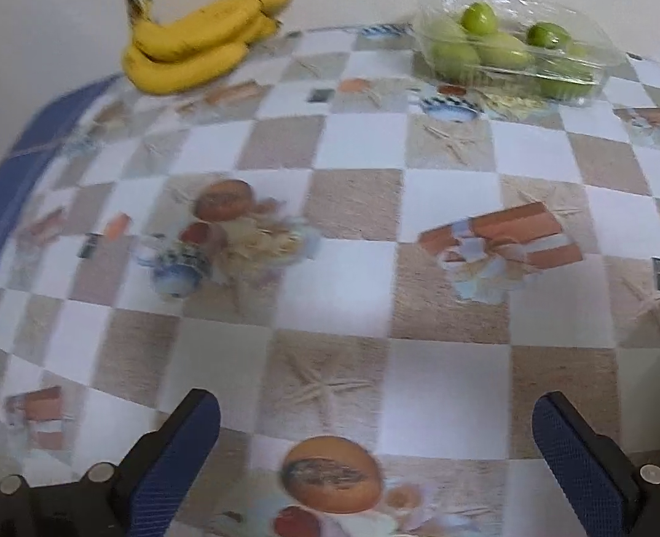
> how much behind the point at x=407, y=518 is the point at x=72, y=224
approx. 15.9 cm
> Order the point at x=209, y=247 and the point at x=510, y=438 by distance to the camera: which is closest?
the point at x=510, y=438
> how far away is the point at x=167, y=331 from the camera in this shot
approx. 22.8 cm
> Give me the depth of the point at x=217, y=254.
approx. 25.0 cm
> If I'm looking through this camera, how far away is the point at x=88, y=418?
approx. 20.6 cm
